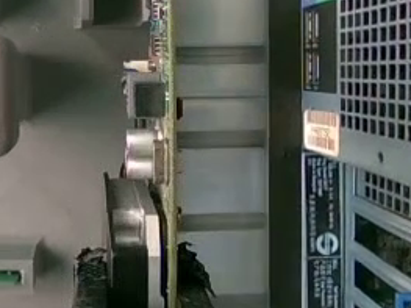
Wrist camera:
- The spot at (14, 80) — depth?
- 14.3 centimeters
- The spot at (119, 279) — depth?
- 13.6 centimeters
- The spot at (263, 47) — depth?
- 29.6 centimeters
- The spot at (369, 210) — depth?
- 27.1 centimeters
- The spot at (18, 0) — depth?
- 26.7 centimeters
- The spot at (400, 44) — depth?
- 20.0 centimeters
